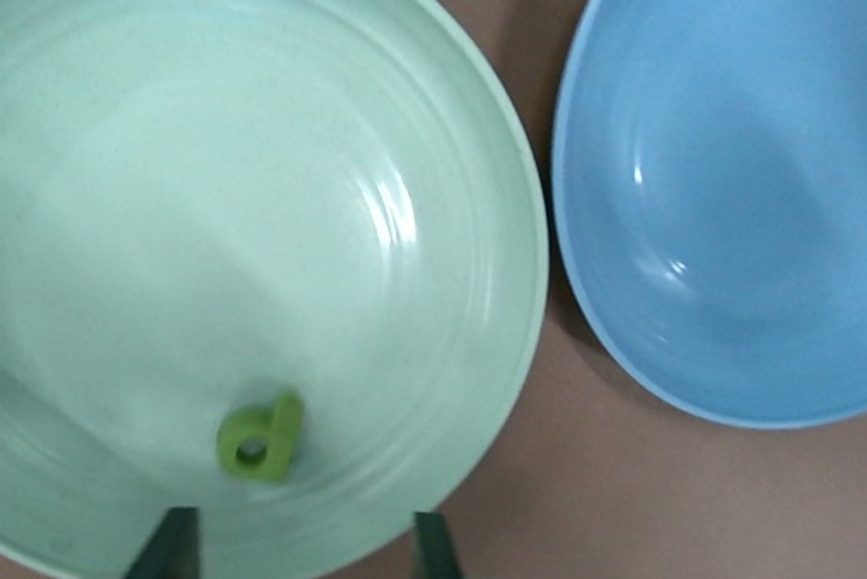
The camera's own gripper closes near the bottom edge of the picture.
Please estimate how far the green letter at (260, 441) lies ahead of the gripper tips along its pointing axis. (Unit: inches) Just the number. 2.3
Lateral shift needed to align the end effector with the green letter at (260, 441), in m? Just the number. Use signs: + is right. -0.019
